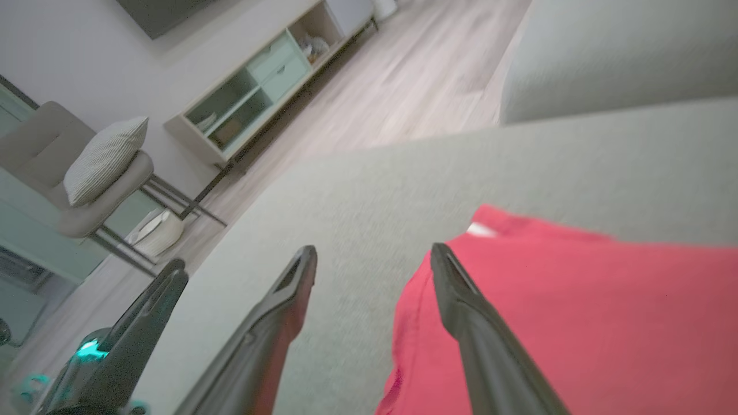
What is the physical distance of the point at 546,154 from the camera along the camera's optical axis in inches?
9.76

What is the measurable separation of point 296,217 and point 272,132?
2099mm

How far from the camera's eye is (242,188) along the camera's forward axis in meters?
1.79

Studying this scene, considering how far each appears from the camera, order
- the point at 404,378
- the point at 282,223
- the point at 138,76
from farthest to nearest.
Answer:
the point at 138,76 → the point at 282,223 → the point at 404,378

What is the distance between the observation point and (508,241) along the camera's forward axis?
17.3cm

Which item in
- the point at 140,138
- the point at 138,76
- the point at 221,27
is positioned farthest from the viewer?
the point at 221,27

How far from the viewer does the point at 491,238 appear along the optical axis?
0.18 meters

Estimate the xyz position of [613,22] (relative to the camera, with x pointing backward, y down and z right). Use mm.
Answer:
(-359, -278, 326)

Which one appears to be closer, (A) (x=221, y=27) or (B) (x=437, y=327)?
(B) (x=437, y=327)

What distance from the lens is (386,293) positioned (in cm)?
23.3

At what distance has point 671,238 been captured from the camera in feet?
0.50

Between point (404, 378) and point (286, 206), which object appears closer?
point (404, 378)

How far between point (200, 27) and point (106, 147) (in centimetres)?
117.9

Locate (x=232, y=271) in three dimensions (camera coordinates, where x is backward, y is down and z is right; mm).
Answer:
(-404, 59, -195)

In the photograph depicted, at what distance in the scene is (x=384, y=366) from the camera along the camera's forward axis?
0.20 m

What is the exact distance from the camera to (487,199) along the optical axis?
0.798 feet

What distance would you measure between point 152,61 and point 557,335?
237.5 centimetres

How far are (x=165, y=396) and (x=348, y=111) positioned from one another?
163.3cm

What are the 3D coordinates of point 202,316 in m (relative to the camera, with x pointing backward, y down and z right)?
(-0.375, 0.115, -0.223)

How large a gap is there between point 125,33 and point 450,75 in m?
1.87

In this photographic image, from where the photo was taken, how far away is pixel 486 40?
135.1 cm

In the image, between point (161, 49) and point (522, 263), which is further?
point (161, 49)

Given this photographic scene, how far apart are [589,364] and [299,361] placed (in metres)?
0.20
